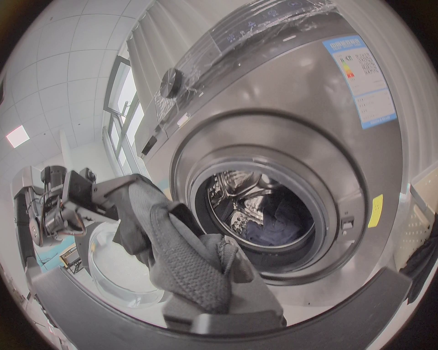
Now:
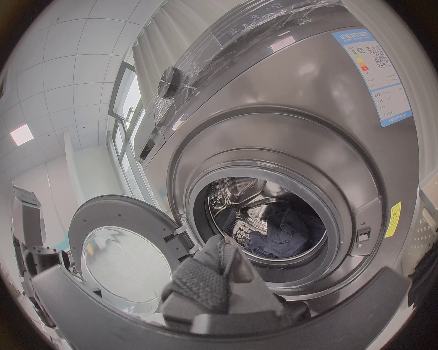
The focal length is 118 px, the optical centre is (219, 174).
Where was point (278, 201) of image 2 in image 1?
[273, 192]
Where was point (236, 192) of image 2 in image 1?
[233, 184]
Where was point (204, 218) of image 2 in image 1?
[204, 209]
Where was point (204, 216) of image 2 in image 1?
[204, 207]
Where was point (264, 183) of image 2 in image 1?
[259, 176]
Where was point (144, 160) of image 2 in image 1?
[146, 155]
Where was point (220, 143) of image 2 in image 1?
[219, 141]
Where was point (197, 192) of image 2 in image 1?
[198, 185]
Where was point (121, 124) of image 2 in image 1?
[117, 119]
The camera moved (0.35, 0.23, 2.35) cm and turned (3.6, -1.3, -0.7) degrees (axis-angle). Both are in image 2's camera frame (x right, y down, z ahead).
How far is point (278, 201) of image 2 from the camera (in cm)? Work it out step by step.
Same point in image 1: (273, 192)
Lens distortion: too large to triangulate
Depth by eye: about 44.2 cm
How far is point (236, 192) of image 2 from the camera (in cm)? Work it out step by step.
Same point in image 1: (233, 184)
Lens distortion: small
With the camera's turn undone = (233, 184) rotated by (-3.6, 1.3, 0.7) degrees = (236, 192)
Disparity in x = 236 - 236 = 0 px, too small to triangulate
Depth by eye: about 55.8 cm
